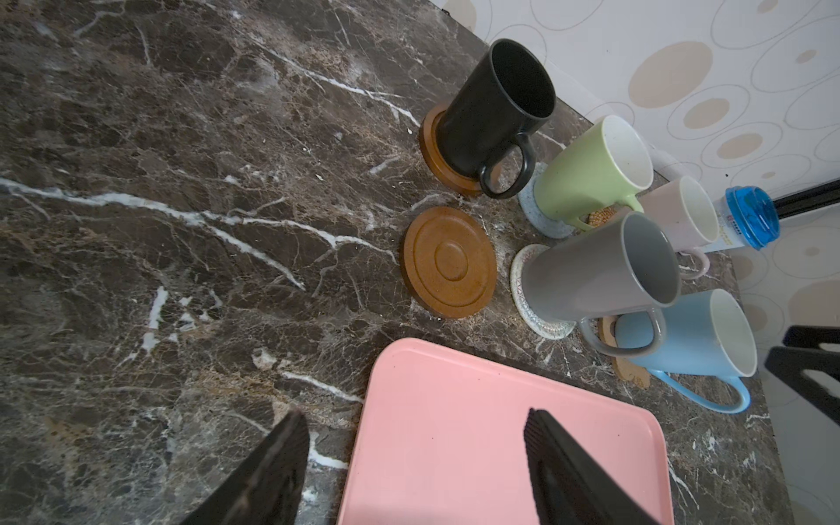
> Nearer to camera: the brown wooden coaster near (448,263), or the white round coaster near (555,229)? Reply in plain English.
When the brown wooden coaster near (448,263) and the white round coaster near (555,229) are compared by distance to the camera, the closer is the brown wooden coaster.
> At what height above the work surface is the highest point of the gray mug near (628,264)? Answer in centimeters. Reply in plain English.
The top of the gray mug near (628,264) is 12.1 centimeters above the work surface.
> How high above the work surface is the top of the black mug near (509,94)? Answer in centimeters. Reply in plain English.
Measured up from the work surface, the highest point of the black mug near (509,94) is at 10.5 centimeters.
